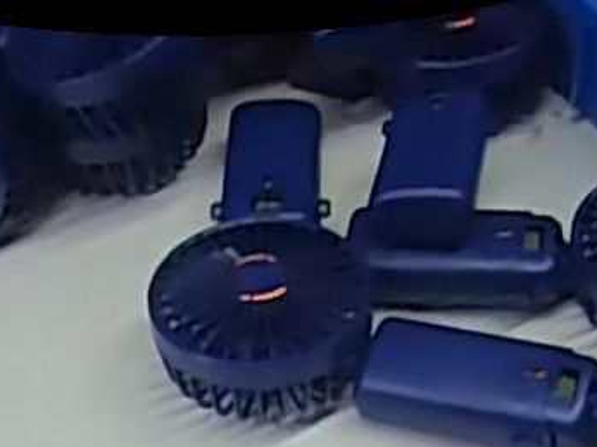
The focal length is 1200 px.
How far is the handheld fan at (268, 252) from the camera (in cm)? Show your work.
Endpoints: (258, 100), (258, 420)
Real size ≈ 13.7 cm
Size in the image = 420 - 100 = 320 px
Distance = focal length × real size / size in the image = 1200 × 13.7 / 320 = 51.4 cm
